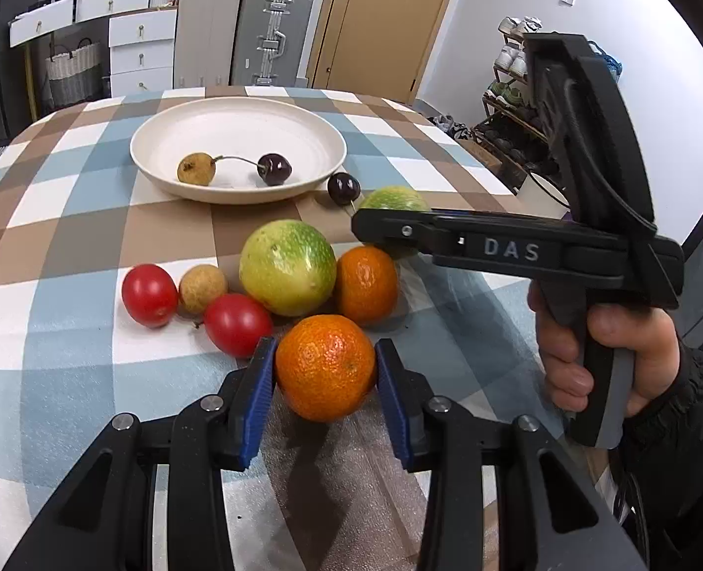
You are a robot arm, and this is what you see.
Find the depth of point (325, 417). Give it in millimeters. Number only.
104
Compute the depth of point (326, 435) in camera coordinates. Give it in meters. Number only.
0.149
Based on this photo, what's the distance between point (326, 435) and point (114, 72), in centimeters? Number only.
205.0
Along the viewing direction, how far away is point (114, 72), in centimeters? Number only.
101.1
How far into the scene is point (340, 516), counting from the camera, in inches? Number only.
4.8
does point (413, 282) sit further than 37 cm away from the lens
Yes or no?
no
